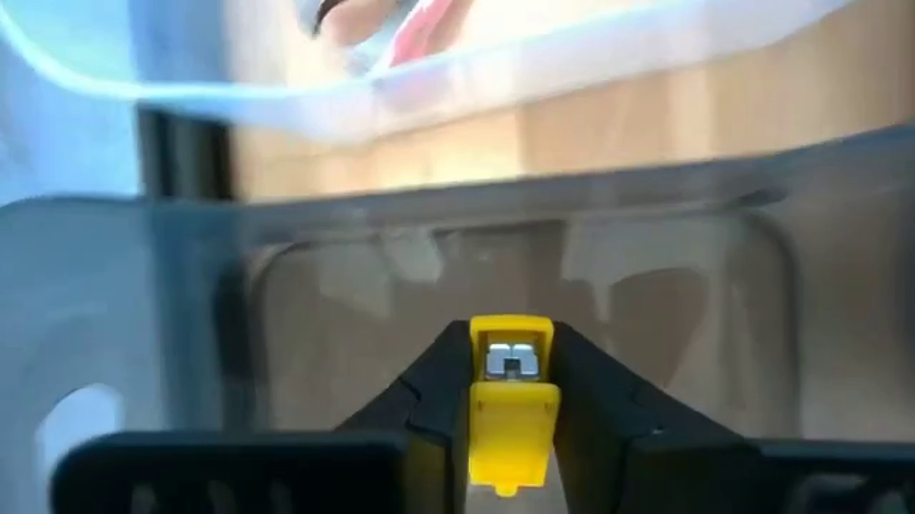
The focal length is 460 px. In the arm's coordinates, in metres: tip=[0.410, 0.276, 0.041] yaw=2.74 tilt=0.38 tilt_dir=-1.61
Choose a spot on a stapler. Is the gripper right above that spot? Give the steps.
Stapler: pixel (511, 407)
Going straight down, the gripper lands at: (504, 342)
Error right in the image: about 0.003 m
Error up in the image: about -0.006 m
Image right, in the arm's axes = (cos(yaw), sin(yaw)) = (cos(2.74), sin(2.74)) = (-0.920, 0.391)
Image up, in the arm's axes = (-sin(yaw), cos(yaw)) = (-0.391, -0.920)
Move = error right * image right + error up * image up = 0.003 * (-0.920, 0.391) + (-0.006) * (-0.391, -0.920) = (0.000, 0.007) m
Target = tip + move = (0.410, 0.276) + (0.000, 0.007) = (0.410, 0.283) m
Distance to move = sqrt(0.000^2 + 0.007^2) = 0.007 m
Lined up (within 0.02 m)? 0.007 < 0.02, so yes
